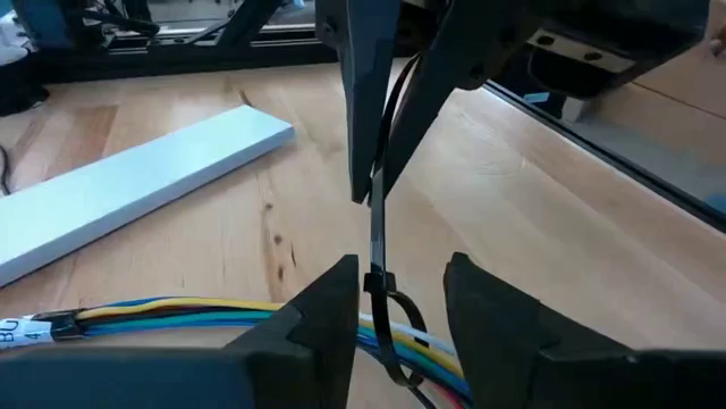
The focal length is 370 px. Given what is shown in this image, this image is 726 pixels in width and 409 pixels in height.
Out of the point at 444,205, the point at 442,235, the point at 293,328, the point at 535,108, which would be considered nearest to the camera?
the point at 293,328

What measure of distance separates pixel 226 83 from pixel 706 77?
8.887ft

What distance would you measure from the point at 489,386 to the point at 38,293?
6.92 inches

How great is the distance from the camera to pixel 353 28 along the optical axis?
0.117 meters

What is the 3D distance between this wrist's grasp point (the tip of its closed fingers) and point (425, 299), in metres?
0.053

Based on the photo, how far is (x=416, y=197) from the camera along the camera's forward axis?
8.39 inches

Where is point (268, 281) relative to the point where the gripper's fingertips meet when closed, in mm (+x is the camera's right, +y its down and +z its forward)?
(-53, 13, 50)

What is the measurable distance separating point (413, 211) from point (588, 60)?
10.4 cm

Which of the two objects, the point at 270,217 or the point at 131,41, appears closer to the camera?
the point at 270,217

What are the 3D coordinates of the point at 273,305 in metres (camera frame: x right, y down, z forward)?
(-0.037, 0.039, 0.148)

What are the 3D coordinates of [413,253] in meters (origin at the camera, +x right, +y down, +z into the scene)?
(0.023, 0.022, 0.177)

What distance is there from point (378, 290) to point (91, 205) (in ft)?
0.515

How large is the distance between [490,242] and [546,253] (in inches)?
1.06

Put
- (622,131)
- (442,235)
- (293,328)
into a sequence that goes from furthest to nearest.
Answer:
(622,131), (442,235), (293,328)

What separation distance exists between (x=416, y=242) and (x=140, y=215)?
5.54 inches

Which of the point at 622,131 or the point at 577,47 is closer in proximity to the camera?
the point at 577,47

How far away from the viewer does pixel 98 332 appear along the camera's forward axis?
0.135 meters

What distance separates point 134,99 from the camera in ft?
1.007

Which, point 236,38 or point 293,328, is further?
point 236,38

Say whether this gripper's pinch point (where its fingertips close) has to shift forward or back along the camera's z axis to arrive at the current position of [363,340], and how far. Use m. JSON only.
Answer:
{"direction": "forward", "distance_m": 0.025}

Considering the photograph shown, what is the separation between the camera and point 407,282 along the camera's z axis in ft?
0.534

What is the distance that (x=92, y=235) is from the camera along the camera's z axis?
0.170 metres

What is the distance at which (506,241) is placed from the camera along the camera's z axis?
18.7cm

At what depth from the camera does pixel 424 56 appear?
0.122 m

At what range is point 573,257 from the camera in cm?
17.9

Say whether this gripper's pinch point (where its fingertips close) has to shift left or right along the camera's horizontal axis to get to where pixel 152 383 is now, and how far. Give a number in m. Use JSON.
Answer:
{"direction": "left", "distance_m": 0.031}

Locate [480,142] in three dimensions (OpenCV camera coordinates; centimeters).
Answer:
(8.4, -4.8, 27.1)
